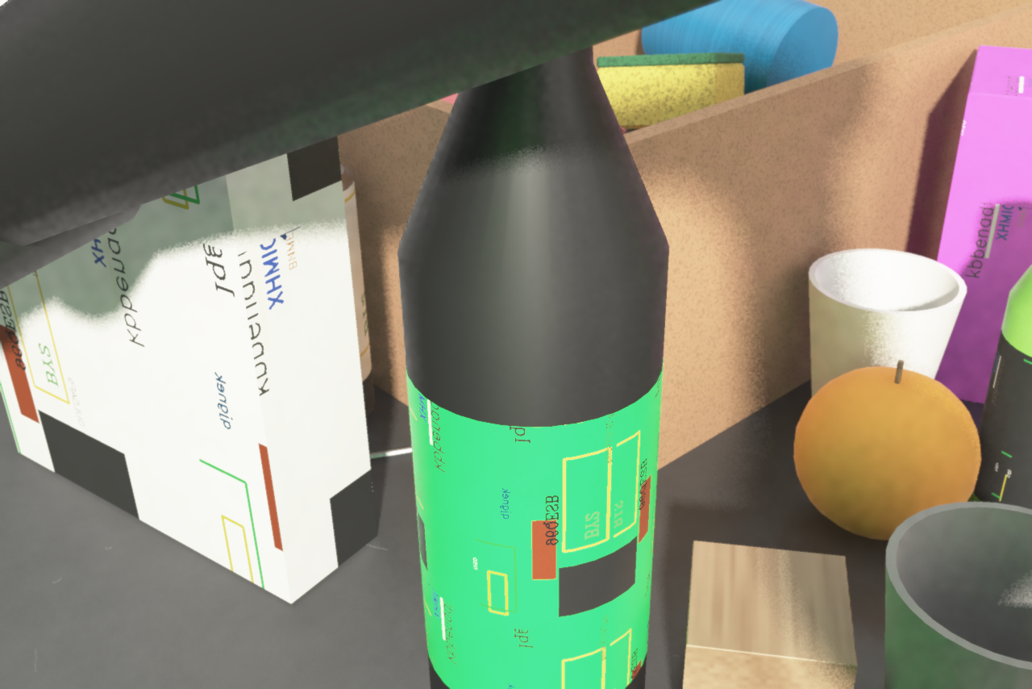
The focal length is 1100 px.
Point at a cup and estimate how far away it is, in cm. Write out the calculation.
Pixel: (875, 330)
Opposite edges: (810, 323), (955, 319)
Apparent size = √((955 - 810)² + (323 - 319)²) = 145 px
True size ≈ 6.5 cm
Distance from the camera = focal length × true size / apparent size = 1100 × 6.5 / 145 = 49.3 cm
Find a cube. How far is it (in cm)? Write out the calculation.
Pixel: (767, 620)
Opposite edges: (688, 614), (852, 626)
Apparent size = √((852 - 688)² + (626 - 614)²) = 164 px
True size ≈ 5.3 cm
Distance from the camera = focal length × true size / apparent size = 1100 × 5.3 / 164 = 35.5 cm
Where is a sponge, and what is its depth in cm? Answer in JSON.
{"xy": [668, 84], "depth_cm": 59.7}
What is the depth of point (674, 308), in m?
0.49
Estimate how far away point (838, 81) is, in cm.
51.4
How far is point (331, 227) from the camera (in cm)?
41.0
